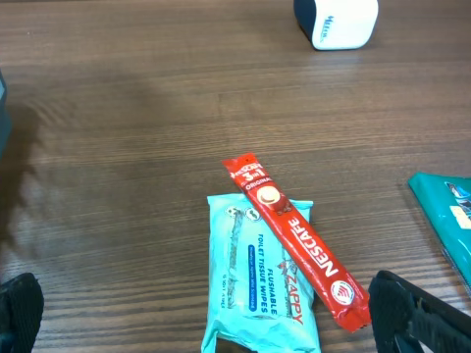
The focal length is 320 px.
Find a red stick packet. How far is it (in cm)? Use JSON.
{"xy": [344, 295], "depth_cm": 19.8}
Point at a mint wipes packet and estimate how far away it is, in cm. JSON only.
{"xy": [261, 318], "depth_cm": 18.8}
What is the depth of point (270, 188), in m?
0.25
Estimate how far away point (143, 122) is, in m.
0.34
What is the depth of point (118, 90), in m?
0.38
